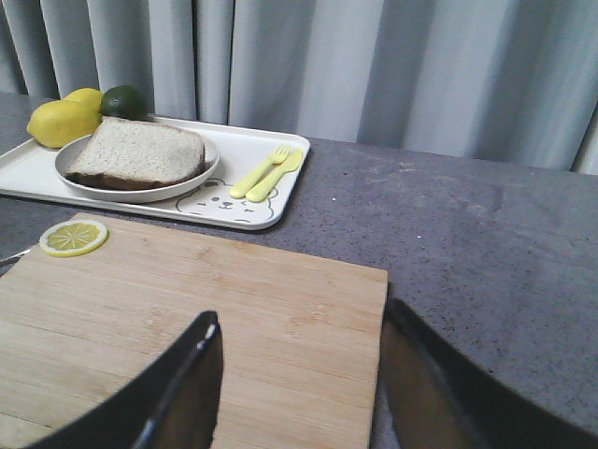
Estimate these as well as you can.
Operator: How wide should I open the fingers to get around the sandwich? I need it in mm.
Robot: The sandwich has a width of 137 millimetres.
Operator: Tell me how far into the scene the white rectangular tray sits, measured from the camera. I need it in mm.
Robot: The camera sees the white rectangular tray at a depth of 566 millimetres.
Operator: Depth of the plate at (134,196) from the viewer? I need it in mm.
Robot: The camera's distance to the plate at (134,196) comes out to 506 millimetres.
